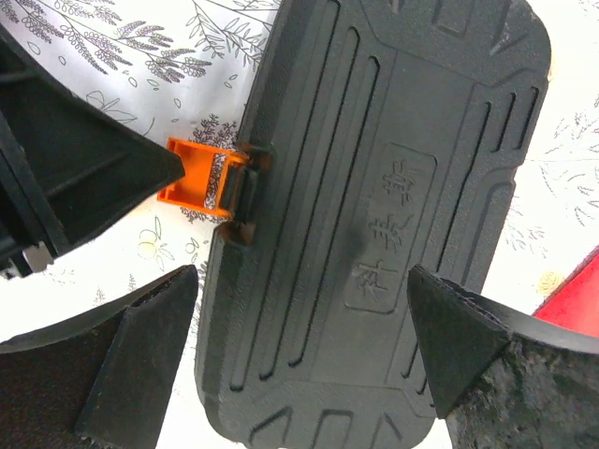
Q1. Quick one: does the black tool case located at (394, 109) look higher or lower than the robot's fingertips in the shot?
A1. Higher.

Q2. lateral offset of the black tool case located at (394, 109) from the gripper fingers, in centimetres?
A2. 4.1 centimetres to the right.

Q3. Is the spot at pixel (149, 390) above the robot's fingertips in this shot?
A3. No.

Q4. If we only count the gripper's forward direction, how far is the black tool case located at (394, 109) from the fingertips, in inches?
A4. 2.5 inches.

